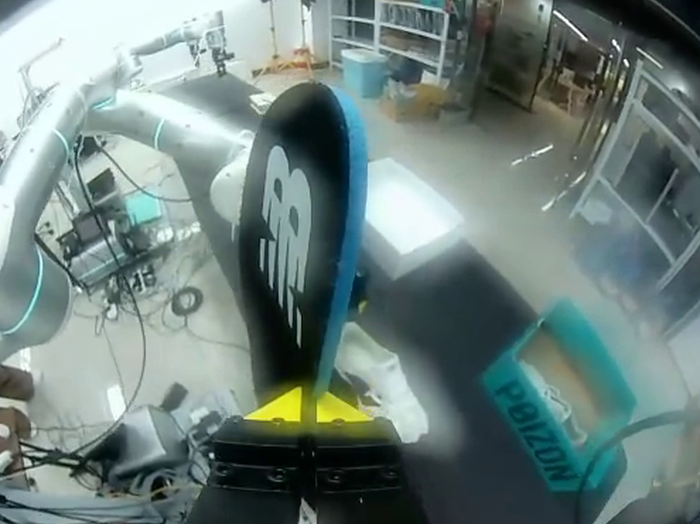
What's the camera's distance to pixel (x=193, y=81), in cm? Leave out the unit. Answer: 204.5
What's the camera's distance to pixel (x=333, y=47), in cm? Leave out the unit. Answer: 420.1
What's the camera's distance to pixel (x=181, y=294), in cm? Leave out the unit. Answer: 157.4
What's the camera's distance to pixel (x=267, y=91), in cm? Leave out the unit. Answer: 372.0
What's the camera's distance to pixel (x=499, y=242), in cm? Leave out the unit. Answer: 209.8
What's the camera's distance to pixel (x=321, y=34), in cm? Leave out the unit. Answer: 405.2
